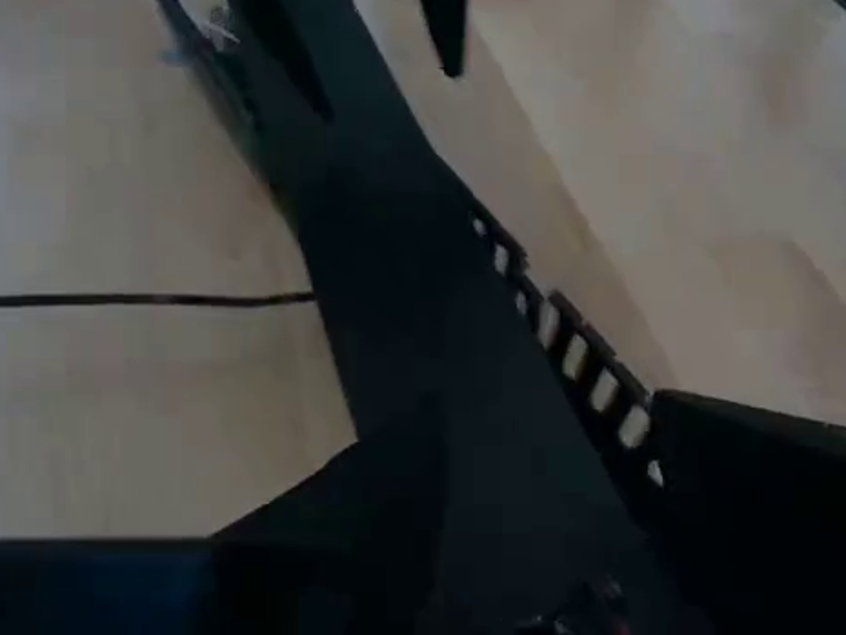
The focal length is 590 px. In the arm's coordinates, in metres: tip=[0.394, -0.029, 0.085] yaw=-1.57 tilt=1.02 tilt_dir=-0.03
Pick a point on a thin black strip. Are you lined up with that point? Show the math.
Thin black strip: at (11, 301)
Where the gripper would land, going straight down: (528, 550)
Gap right in the image: about -0.186 m
Gap up in the image: about 0.080 m
Image right, in the arm's axes = (cos(yaw), sin(yaw)) = (cos(-1.57), sin(-1.57)) = (0.001, -1.000)
Image up, in the arm's axes = (-sin(yaw), cos(yaw)) = (1.000, 0.001)
Move = gap right * image right + gap up * image up = -0.186 * (0.001, -1.000) + 0.080 * (1.000, 0.001) = (0.080, 0.186) m
New position = tip + move = (0.394, -0.029) + (0.080, 0.186) = (0.474, 0.157) m
Length of the move = sqrt(0.080^2 + 0.186^2) = 0.202 m
Lined up (within 0.02 m)? 0.202 >= 0.02, so no
